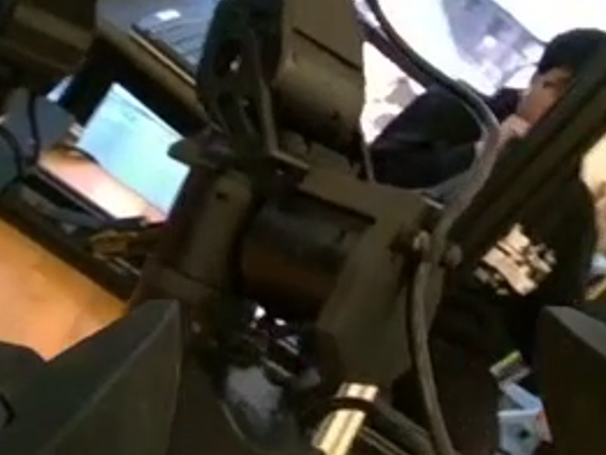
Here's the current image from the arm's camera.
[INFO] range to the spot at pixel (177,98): 88 cm
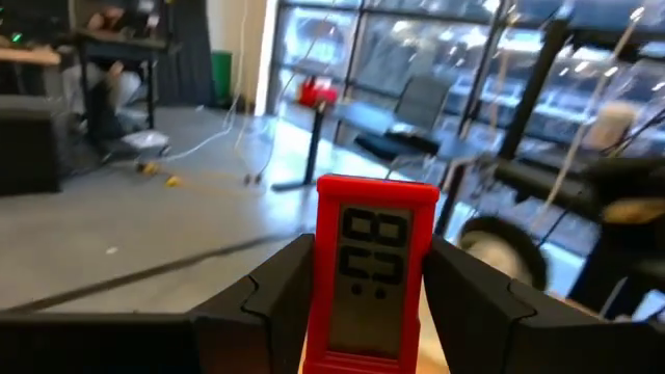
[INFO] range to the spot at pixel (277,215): 249 cm
